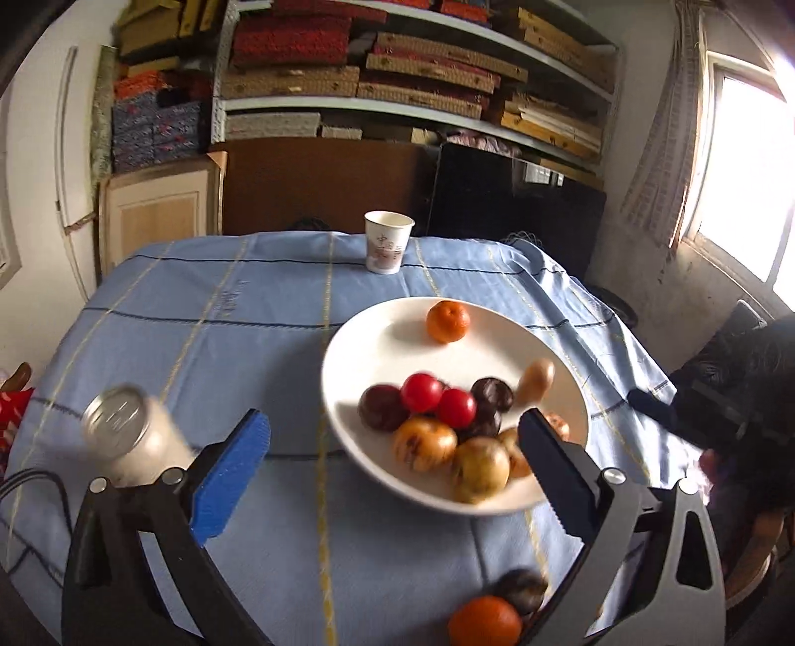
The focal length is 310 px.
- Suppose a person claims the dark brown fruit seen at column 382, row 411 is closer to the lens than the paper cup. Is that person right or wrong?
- right
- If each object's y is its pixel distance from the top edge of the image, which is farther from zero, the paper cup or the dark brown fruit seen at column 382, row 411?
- the dark brown fruit
